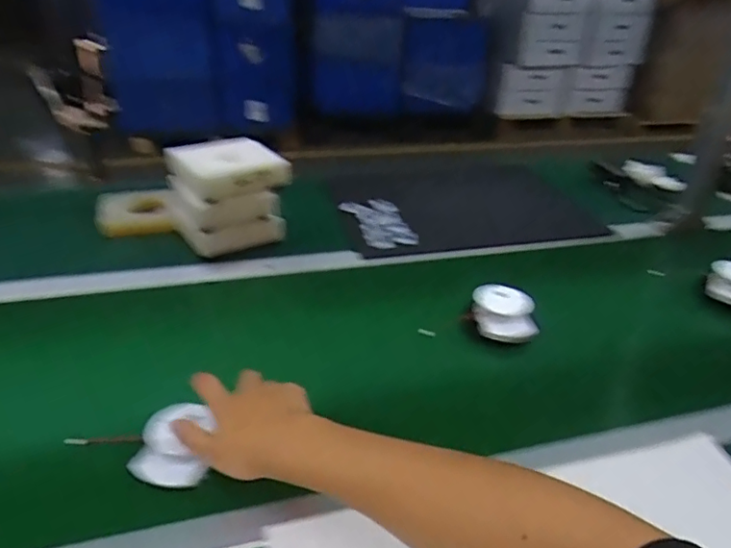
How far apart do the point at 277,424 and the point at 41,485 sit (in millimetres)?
574

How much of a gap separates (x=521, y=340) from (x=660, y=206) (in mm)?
609

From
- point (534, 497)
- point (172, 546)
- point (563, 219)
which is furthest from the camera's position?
point (563, 219)

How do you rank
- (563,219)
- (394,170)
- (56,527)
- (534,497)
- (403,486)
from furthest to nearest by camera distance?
1. (394,170)
2. (563,219)
3. (56,527)
4. (403,486)
5. (534,497)

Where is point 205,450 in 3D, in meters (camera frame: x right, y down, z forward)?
(-0.139, 0.154, 0.504)

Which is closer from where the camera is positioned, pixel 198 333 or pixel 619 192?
pixel 198 333

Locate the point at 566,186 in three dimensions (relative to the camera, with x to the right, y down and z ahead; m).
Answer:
(0.416, -0.180, 1.158)

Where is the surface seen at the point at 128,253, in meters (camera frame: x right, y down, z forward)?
(-0.388, -0.034, 0.954)

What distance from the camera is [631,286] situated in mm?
947

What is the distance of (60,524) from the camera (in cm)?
84.2

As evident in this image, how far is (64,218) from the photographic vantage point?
1010 millimetres

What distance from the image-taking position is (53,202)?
1.075m

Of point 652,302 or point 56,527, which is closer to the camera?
point 56,527

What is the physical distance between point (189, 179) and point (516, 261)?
0.626 metres

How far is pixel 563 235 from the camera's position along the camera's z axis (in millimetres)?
1075

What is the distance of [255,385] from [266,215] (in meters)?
0.412

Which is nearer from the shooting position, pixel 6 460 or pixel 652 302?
pixel 6 460

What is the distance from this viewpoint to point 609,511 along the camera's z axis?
13.25 inches

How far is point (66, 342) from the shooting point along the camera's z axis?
35.88 inches

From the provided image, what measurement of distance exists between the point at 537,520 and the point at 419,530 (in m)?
0.086

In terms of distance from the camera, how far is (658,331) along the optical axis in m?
0.955

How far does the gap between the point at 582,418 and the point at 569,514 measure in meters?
0.883

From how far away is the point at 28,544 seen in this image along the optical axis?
2.679ft
